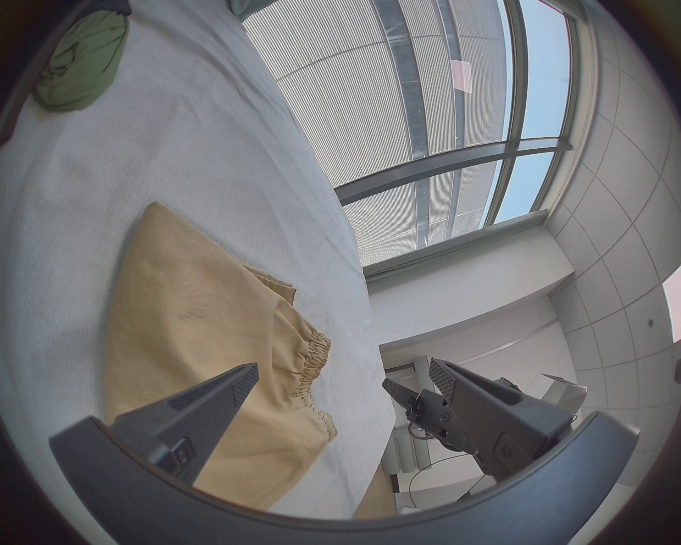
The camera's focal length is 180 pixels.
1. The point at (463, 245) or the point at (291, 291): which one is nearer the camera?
the point at (291, 291)
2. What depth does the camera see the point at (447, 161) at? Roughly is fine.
roughly 113 cm
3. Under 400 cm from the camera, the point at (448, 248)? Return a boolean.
true
